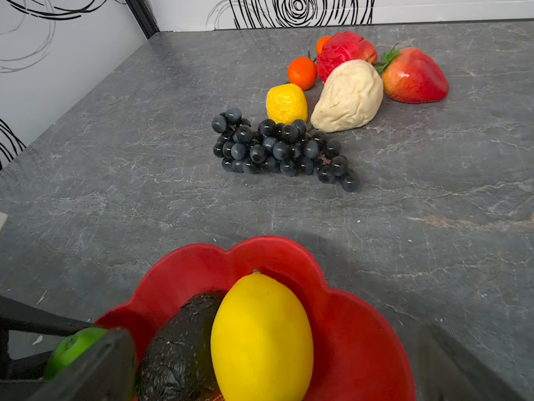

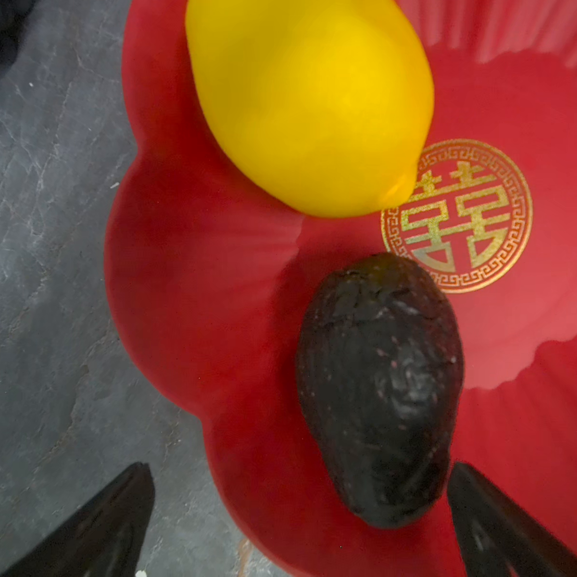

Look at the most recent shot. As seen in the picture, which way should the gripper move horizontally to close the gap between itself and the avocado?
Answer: Right.
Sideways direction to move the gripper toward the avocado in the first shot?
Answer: Left.
